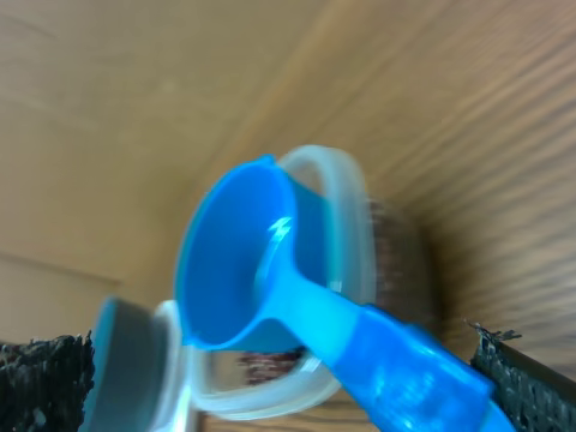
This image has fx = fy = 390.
**Question:** From where this photo was taken, how far away is the point at (49, 377)? Use centimeters. A rough figure will do.
**Answer:** 8 cm

**Question:** depth of the point at (438, 220) relative to the point at (522, 192), how much more
Use centimeters. A rough figure will do.
**Answer:** 3 cm

**Question:** is the camera less than 26 cm away from the point at (532, 21)
(yes/no)
**Answer:** yes

**Question:** Depth reading at the point at (383, 207)? Use centimeters. A rough figure will do.
**Answer:** 19 cm

**Question:** Estimate how far from the lens the point at (187, 223) is. Use centimeters. A rough figure will do.
**Answer:** 59 cm

**Question:** Could you estimate how far the point at (64, 43) is from the camera? Use centimeters. A rough figure will do.
**Answer:** 47 cm

